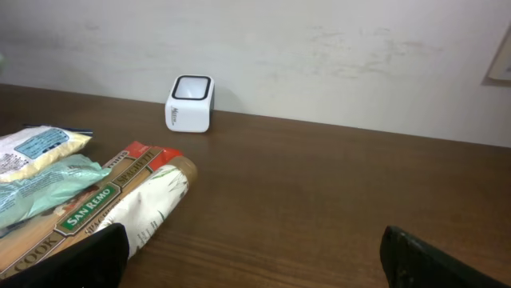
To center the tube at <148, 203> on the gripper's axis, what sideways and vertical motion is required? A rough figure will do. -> 12 centimeters left, 11 centimeters down
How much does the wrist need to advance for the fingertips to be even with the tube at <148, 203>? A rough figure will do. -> 17 centimeters
